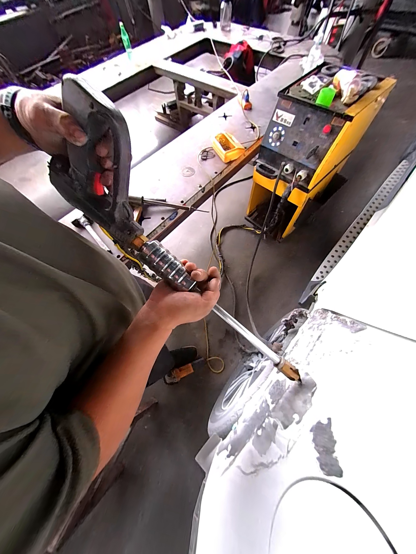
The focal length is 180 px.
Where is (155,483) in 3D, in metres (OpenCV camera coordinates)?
(-0.275, 1.087, 0.962)

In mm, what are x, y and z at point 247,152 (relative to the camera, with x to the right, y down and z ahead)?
(285, -906, 1332)

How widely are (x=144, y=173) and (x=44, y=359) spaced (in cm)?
130.0

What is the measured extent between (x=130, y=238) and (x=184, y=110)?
2598mm

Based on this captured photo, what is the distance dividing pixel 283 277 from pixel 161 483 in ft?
4.809

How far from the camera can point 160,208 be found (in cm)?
105.5

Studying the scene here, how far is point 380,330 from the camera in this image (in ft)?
1.080

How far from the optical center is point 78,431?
222mm

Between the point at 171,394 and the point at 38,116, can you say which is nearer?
the point at 38,116

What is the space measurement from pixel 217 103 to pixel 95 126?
2.166 metres

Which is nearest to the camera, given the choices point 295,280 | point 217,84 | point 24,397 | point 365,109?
point 24,397

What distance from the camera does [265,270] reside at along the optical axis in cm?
151.9

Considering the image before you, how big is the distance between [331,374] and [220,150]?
1.347m

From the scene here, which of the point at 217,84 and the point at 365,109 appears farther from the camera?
the point at 217,84

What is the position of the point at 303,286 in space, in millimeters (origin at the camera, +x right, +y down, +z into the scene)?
(723, 72, 1384)

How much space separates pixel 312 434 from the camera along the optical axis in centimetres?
28.1

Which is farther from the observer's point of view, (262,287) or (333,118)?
(262,287)

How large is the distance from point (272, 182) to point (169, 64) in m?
1.910

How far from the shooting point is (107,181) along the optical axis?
276 mm

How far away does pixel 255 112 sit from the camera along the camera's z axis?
1.448m

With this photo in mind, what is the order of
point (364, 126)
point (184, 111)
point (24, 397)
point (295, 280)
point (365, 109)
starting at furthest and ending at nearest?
point (184, 111), point (295, 280), point (364, 126), point (365, 109), point (24, 397)

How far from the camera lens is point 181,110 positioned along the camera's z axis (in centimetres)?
212.0

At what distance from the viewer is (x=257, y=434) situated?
1.150 ft
